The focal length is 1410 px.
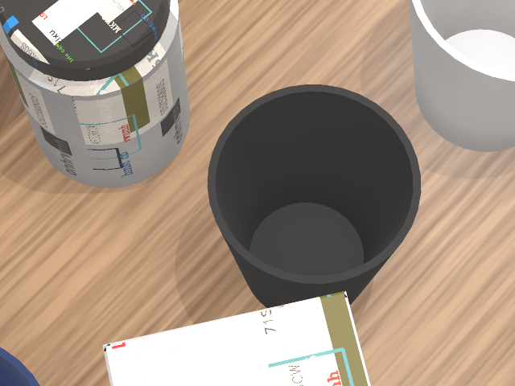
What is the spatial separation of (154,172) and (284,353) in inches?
9.77

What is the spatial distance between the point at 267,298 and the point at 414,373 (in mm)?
74

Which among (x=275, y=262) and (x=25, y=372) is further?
(x=275, y=262)

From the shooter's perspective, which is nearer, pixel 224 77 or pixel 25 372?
pixel 25 372

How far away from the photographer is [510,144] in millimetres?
626

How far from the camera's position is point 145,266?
615mm

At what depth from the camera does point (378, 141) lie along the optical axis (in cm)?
55.1

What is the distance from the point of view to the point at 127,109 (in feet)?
1.803

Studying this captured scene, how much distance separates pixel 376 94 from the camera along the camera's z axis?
2.112 feet

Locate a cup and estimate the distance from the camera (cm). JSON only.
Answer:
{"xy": [312, 191], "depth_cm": 61.2}

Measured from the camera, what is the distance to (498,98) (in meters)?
0.556

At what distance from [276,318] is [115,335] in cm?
22.8

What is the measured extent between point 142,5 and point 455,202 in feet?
0.599

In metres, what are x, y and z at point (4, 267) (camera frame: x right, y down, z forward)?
(-0.110, 0.032, 0.615)

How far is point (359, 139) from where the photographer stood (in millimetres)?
560

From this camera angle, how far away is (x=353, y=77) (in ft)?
2.122

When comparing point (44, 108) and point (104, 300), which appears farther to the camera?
point (104, 300)

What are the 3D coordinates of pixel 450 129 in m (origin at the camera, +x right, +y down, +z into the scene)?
(0.085, -0.028, 0.619)
